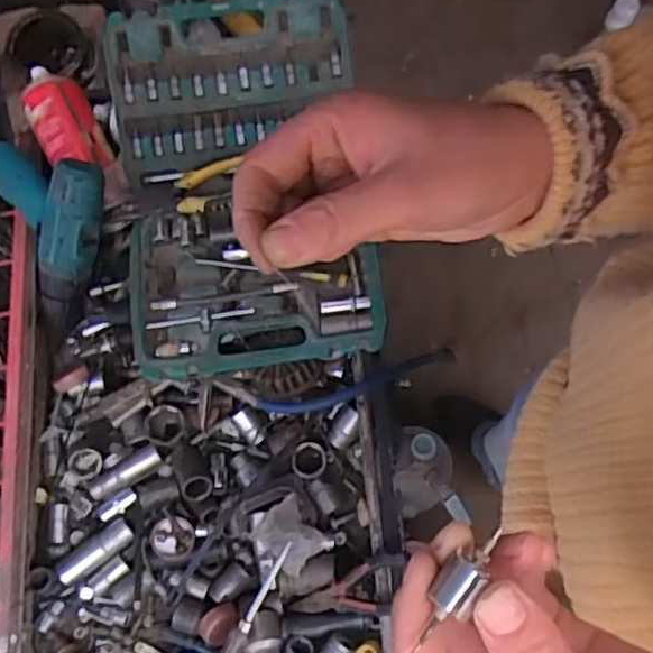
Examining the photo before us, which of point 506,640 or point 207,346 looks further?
point 207,346

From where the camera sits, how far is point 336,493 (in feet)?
2.375

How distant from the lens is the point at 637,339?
12.63 inches

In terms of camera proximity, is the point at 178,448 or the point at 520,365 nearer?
the point at 178,448

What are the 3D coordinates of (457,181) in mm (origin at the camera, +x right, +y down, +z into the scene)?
(51, -55, 271)

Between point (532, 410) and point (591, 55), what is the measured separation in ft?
0.866

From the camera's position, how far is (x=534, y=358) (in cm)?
140.5

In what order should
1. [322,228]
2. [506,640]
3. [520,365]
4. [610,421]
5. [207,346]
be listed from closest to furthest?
[506,640], [322,228], [610,421], [207,346], [520,365]

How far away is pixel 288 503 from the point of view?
693mm

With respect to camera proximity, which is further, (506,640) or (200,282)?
(200,282)

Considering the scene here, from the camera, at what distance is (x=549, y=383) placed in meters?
0.486

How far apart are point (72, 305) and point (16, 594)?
276 mm

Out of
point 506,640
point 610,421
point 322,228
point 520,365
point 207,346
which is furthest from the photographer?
point 520,365

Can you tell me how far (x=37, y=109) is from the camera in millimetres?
752

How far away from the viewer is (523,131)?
28.3 cm

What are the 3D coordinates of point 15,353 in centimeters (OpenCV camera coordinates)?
(-30.5, 2.9, 73.7)

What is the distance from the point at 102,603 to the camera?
0.699 meters

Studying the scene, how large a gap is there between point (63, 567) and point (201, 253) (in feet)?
1.086

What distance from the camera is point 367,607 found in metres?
0.631

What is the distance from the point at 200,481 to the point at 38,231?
292 mm

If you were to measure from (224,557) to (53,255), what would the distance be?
0.336m

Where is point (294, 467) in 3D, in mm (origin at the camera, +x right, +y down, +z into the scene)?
(-29, 141, 708)

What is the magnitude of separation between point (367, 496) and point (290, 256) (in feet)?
1.493
